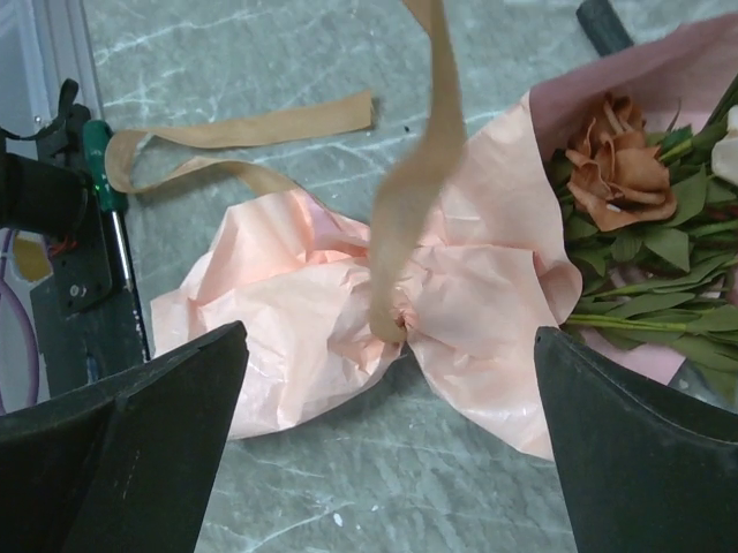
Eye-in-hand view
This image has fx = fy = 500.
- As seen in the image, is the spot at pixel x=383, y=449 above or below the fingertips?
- Below
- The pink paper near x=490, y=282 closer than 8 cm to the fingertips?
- No
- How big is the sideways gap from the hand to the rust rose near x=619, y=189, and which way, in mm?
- Right: 95 mm
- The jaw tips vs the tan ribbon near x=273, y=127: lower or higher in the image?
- Lower
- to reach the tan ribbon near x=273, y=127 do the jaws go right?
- No
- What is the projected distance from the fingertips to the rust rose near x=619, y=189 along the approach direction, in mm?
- 81 mm
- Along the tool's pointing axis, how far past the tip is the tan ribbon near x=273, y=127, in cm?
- 25.8 cm
